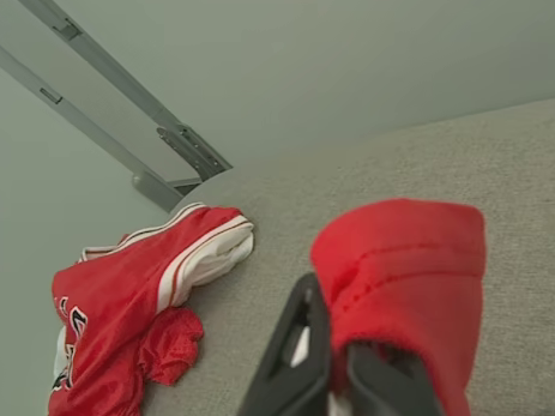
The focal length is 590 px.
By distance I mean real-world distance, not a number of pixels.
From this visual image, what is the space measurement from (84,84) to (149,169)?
187 millimetres

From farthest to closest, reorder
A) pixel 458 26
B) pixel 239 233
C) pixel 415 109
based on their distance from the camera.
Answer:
1. pixel 415 109
2. pixel 458 26
3. pixel 239 233

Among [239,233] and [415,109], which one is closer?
[239,233]

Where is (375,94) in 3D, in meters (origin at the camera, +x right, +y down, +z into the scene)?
(0.146, -0.165, 0.863)

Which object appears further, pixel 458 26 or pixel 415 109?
pixel 415 109

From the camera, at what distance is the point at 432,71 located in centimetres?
77.9

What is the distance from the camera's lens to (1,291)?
0.94 meters

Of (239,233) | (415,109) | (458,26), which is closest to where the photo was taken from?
(239,233)

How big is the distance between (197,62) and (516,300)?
2.563ft

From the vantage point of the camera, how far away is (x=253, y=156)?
1.17 metres

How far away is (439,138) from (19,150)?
0.76m

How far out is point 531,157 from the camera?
0.37m

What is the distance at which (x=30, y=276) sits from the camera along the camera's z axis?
975mm

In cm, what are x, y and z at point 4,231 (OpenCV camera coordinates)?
(-42.4, 3.9, 95.4)

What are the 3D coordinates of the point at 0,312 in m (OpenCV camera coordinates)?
(-0.424, 0.162, 0.934)

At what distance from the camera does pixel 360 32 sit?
78.0cm

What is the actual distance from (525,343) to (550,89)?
0.52m

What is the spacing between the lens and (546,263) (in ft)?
1.01

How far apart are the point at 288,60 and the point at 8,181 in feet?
1.57

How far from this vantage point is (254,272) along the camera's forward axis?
475mm

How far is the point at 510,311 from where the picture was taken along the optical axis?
0.30m

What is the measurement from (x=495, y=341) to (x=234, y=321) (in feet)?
0.70
